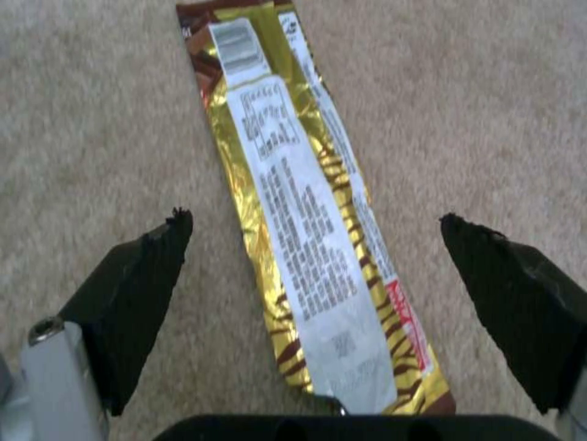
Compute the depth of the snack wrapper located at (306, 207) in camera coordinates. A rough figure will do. 5 in
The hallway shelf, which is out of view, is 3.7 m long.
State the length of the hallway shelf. The hallway shelf is 3.7 m long.
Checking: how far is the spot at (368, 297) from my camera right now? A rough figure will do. 5 in
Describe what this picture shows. A shiny gold and brown wrapper with a white printed label lies on a beige carpet-like surface between two dark gripper fingers.
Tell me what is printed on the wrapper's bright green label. The label is white, with small dark text.
